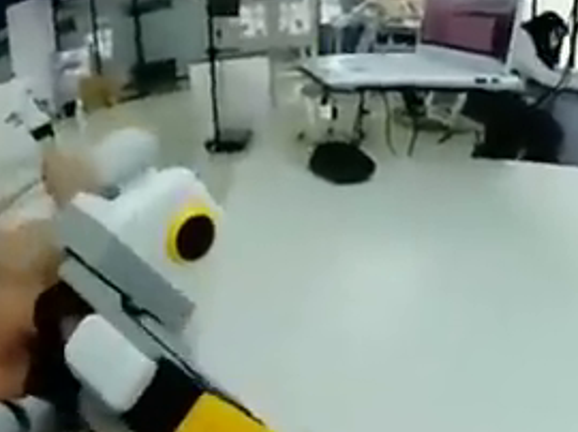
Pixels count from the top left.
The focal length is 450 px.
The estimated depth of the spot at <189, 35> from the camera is 561 centimetres.
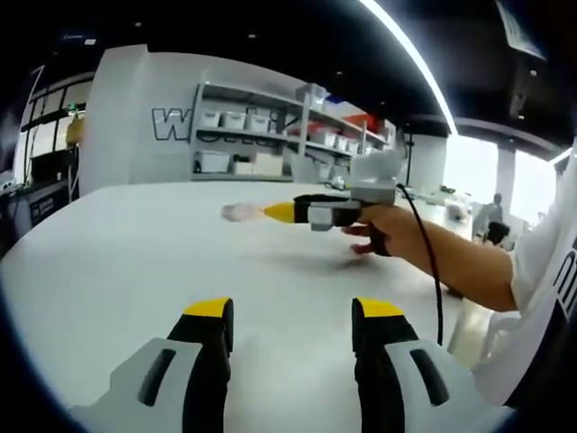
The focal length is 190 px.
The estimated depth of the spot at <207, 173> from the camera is 220 centimetres.
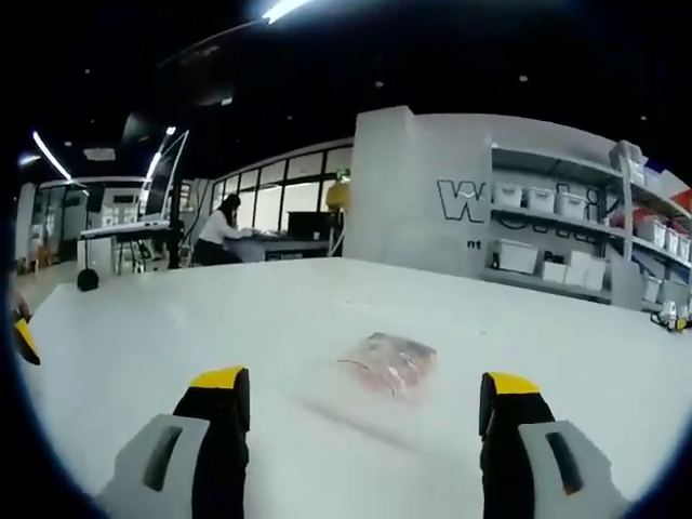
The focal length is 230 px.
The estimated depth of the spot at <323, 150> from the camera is 379 centimetres.
